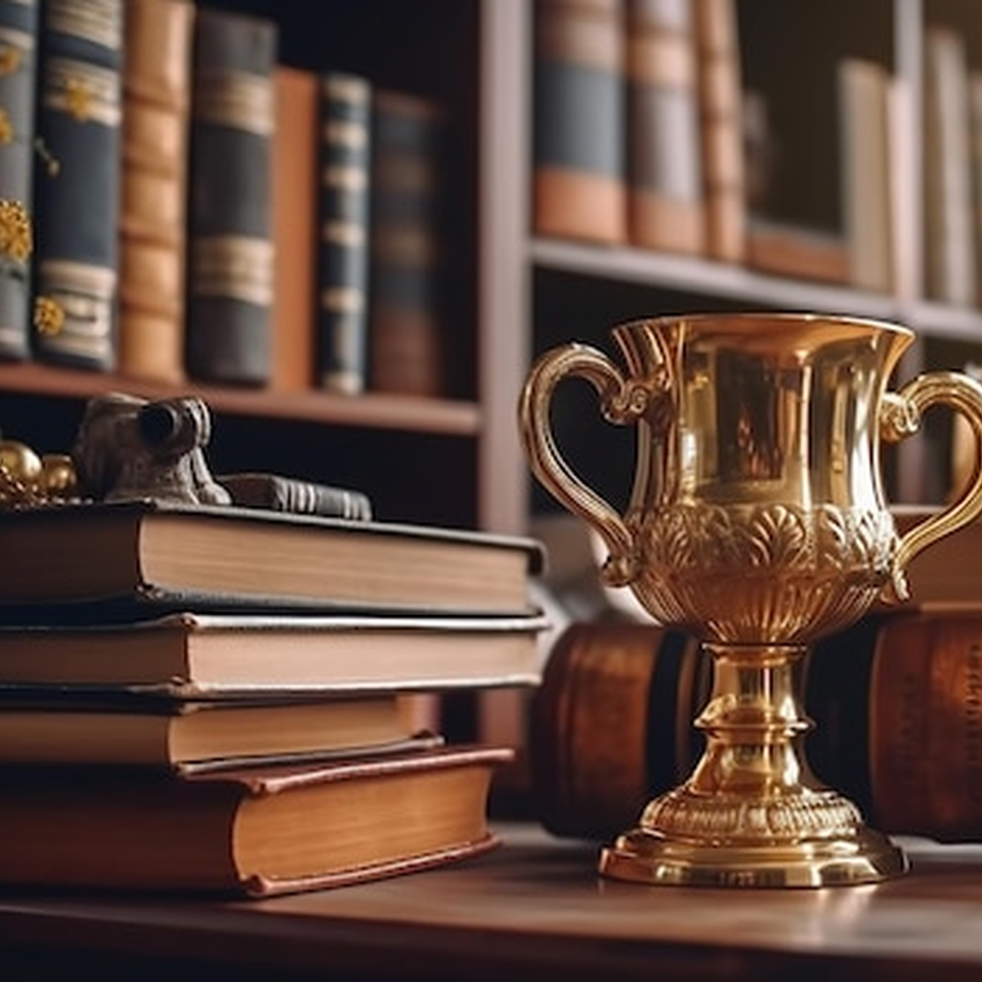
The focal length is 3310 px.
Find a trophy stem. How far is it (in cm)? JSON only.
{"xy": [753, 795], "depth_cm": 99.6}
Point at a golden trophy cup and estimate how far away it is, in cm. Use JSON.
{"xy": [759, 555], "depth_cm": 98.0}
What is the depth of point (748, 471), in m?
0.987
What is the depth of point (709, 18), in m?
1.608
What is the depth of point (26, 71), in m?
1.237
